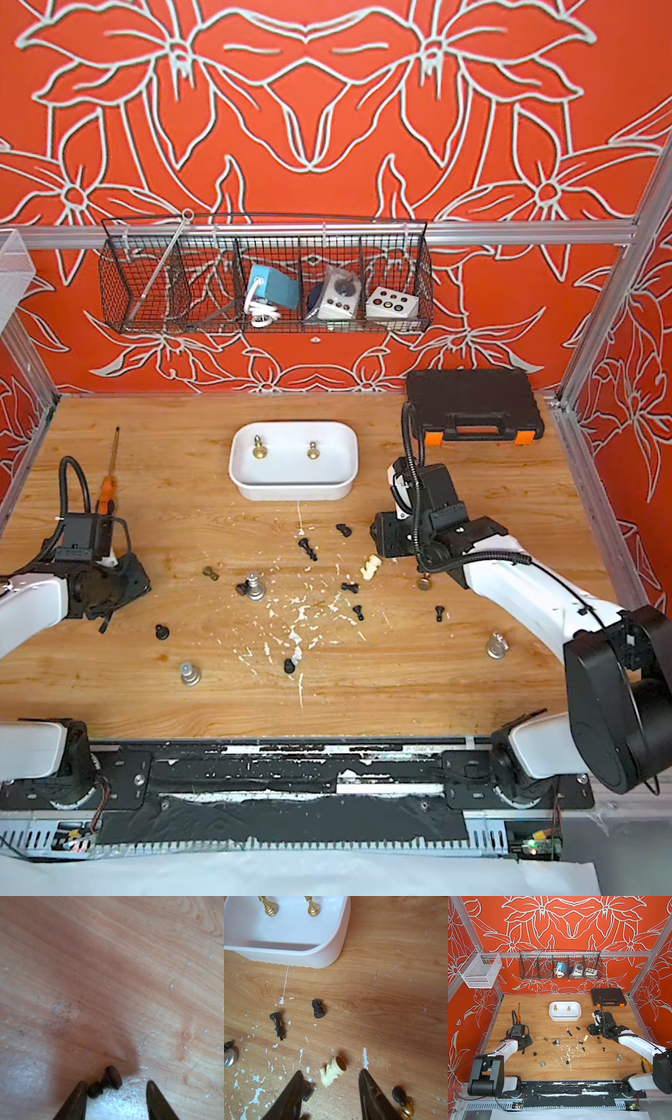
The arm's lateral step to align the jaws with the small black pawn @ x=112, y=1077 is 2 mm to the left.
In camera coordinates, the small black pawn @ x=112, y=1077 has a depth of 94 mm.
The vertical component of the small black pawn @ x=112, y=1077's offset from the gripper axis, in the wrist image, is 7 mm up.
